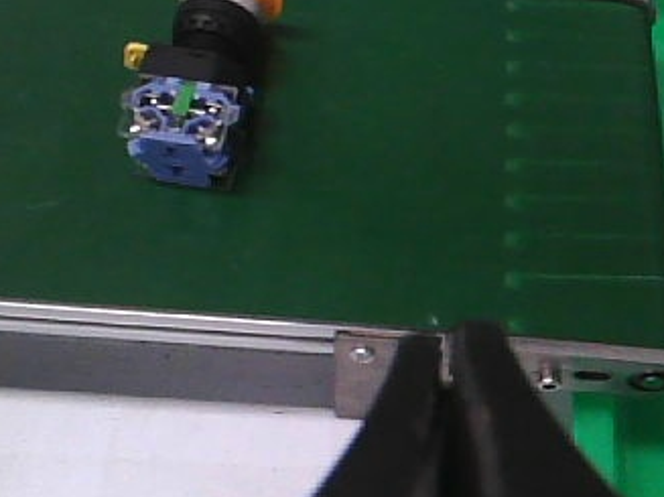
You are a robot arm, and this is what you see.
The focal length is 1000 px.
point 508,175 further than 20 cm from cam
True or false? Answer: true
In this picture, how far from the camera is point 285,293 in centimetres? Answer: about 31.4 cm
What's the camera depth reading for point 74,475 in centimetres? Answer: about 35.6 cm
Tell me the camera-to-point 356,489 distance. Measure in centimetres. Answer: about 8.2 cm
